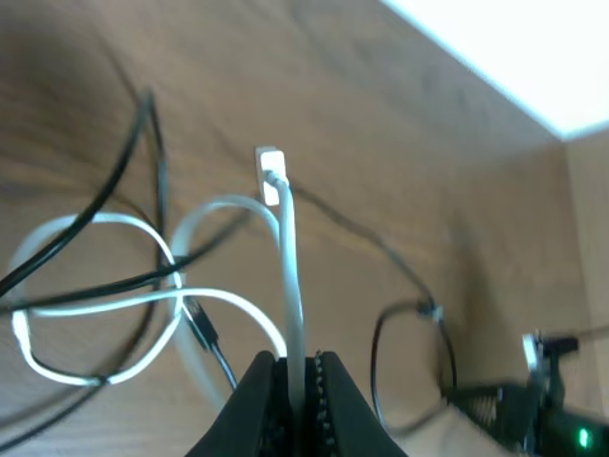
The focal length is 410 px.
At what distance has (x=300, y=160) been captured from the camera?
399mm

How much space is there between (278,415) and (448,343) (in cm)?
48.1

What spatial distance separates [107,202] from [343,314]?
0.23m

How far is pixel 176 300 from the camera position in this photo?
0.970 ft

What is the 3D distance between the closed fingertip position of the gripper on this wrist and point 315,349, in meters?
0.29

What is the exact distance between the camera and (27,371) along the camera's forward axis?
23.0 cm

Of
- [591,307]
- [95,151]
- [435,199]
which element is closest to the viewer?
[95,151]

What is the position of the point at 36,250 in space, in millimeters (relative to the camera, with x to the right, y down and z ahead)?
(-161, 13, 243)

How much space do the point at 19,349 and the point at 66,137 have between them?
0.13 meters

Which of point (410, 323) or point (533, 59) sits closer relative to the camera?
point (410, 323)

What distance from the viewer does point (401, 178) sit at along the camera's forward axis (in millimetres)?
505

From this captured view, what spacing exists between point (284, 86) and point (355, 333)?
0.25 meters

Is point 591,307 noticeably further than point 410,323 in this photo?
Yes

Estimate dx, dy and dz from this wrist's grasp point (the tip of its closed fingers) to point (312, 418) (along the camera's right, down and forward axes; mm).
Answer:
(4, 2, -16)

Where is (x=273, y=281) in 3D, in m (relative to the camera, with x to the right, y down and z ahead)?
(-0.027, 0.045, 0.354)

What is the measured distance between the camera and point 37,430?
229 millimetres

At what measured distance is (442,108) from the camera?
60.4 centimetres

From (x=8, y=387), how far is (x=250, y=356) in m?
0.16

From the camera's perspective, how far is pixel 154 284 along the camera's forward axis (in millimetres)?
287

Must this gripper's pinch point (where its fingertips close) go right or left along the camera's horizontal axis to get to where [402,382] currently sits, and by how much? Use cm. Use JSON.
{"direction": "right", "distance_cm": 10.7}

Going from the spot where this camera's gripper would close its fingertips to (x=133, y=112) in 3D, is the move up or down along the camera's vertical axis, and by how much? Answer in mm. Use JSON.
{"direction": "up", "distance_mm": 119}

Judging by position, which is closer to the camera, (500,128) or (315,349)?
(315,349)

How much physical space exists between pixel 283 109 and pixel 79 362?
27.3 cm

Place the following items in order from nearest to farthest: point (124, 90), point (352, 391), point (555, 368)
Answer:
point (352, 391)
point (124, 90)
point (555, 368)

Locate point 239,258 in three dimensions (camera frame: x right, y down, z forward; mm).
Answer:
(-53, 24, 336)

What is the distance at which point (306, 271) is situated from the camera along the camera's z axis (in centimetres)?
38.1

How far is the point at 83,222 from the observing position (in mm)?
263
